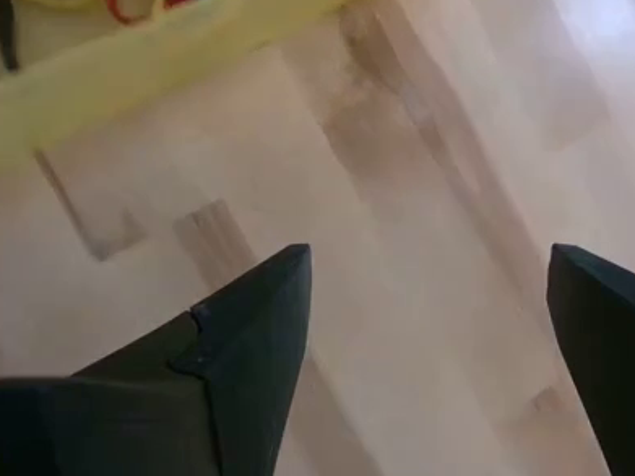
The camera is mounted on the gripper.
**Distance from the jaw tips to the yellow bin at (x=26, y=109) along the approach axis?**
around 0.026 m

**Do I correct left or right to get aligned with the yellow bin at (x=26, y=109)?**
left

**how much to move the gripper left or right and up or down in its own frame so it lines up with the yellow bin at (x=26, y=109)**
left by 0.097 m / up by 0.028 m

